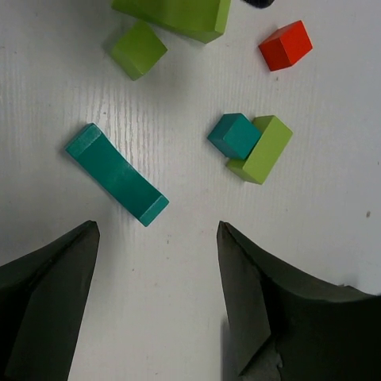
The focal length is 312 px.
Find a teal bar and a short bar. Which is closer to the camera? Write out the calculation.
Teal bar: pixel (117, 174), depth ≈ 21.7 cm
Short bar: pixel (262, 149), depth ≈ 24.1 cm
Compare the depths: 21.7 < 24.1
Closer: teal bar
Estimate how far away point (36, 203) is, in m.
0.21
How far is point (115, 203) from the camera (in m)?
0.23
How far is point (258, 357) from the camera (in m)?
0.08
